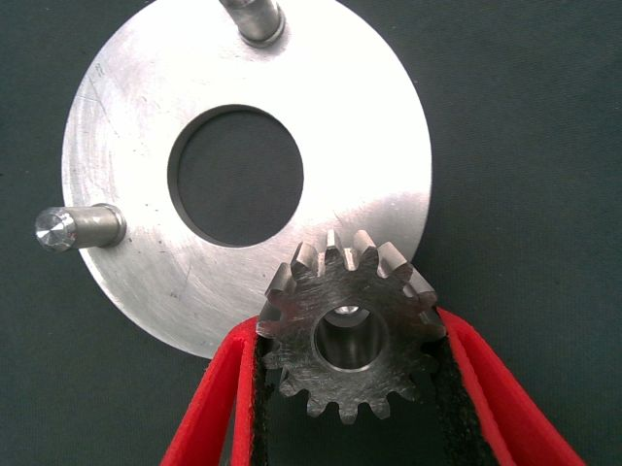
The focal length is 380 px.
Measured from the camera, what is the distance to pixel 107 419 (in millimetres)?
157

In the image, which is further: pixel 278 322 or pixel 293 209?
pixel 293 209

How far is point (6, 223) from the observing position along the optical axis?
0.502 ft

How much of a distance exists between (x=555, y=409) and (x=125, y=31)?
8.10 inches

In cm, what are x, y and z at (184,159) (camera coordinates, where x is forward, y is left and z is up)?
(14.0, 4.8, 3.0)

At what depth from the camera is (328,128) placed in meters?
0.127

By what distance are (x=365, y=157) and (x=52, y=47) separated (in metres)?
0.128

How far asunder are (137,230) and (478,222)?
122 millimetres

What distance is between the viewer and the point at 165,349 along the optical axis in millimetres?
150

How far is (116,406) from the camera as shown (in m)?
0.156

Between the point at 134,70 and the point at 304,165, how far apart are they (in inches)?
2.80

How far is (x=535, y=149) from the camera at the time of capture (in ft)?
0.411

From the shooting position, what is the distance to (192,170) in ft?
0.460

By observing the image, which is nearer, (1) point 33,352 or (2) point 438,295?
(2) point 438,295

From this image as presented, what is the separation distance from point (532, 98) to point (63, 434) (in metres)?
0.227

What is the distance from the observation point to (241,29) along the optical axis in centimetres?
12.1

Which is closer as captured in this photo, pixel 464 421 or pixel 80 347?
pixel 464 421

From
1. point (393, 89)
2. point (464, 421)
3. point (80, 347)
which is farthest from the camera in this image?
point (80, 347)

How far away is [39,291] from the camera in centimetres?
15.5

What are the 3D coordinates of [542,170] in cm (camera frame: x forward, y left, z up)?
(12.6, -7.8, 2.4)

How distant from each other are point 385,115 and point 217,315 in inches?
3.62

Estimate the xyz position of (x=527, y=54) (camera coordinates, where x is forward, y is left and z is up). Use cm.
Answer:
(12.3, -7.1, 6.2)

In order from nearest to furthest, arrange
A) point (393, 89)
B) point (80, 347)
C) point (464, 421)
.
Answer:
point (464, 421)
point (393, 89)
point (80, 347)
